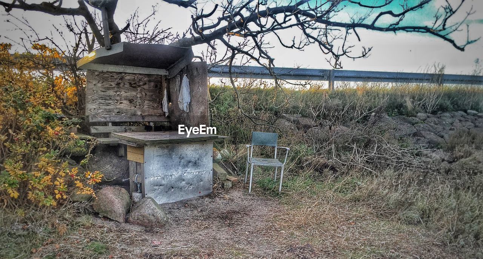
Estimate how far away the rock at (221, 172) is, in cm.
579.7
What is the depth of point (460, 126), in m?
5.785
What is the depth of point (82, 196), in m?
4.109
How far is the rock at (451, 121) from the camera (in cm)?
650.2
